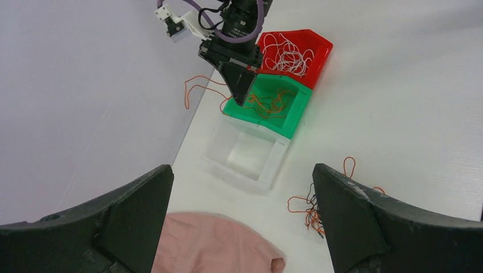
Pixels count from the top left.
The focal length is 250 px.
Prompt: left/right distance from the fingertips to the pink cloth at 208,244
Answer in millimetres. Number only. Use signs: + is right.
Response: -77

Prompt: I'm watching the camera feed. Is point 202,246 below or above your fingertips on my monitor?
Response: below

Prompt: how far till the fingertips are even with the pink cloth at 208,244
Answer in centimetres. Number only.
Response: 7.6

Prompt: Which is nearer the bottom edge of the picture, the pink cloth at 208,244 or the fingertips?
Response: the pink cloth at 208,244

